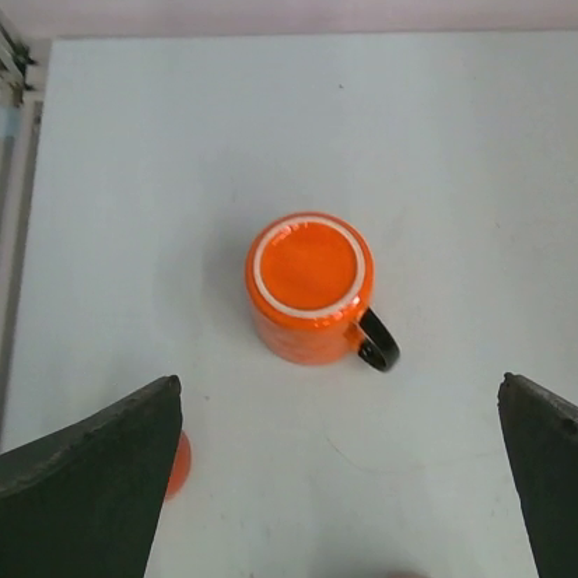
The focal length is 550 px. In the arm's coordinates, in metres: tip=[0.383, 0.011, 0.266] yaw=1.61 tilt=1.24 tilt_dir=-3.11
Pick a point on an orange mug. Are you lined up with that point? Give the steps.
Orange mug: pixel (308, 265)
Where the gripper would land if lowered vertically: (332, 471)
Offset right in the image ~ -0.016 m
Offset up in the image ~ 0.119 m
Image right, in the arm's axes = (cos(yaw), sin(yaw)) = (cos(1.61), sin(1.61)) = (-0.039, 0.999)
Image up, in the arm's axes = (-sin(yaw), cos(yaw)) = (-0.999, -0.039)
Move = offset right * image right + offset up * image up = -0.016 * (-0.039, 0.999) + 0.119 * (-0.999, -0.039) = (-0.118, -0.021) m
Target = tip + move = (0.383, 0.011) + (-0.118, -0.021) = (0.265, -0.010) m
Length of the move = sqrt((-0.118)**2 + (-0.021)**2) = 0.120 m
Lined up (within 0.02 m)? 0.120 >= 0.02, so no
